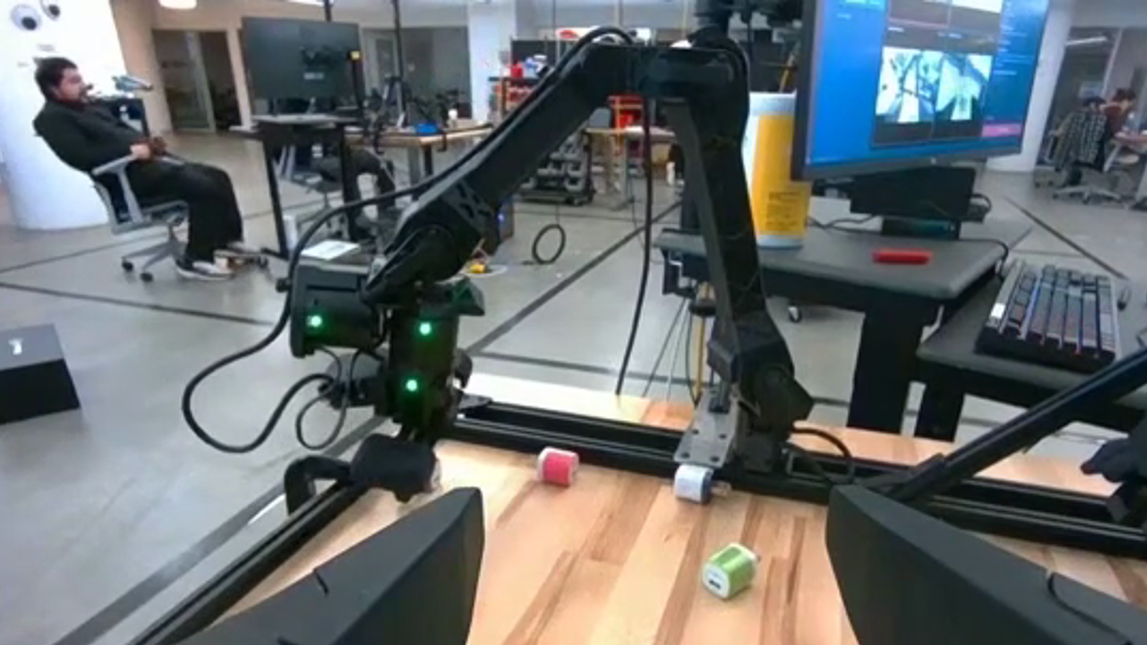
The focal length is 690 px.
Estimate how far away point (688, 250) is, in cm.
108.7
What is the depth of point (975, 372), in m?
0.856
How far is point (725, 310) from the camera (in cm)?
63.7
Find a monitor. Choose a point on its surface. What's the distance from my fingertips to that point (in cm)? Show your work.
Where the fingertips would meet: at (660, 511), depth ≈ 11.0 cm
Monitor: at (302, 52), depth ≈ 386.0 cm
Forward = object depth - fingertip depth = 386.0 - 11.0 = 375.0 cm
Right of the fingertips ≈ -166.2 cm
Down from the fingertips ≈ -192.3 cm
Total distance = √(forward² + right² + down²) = √(375.0² + (-166.2)² + (-192.3)²) = 453.0 cm
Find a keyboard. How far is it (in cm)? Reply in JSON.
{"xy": [1051, 327], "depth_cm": 86.7}
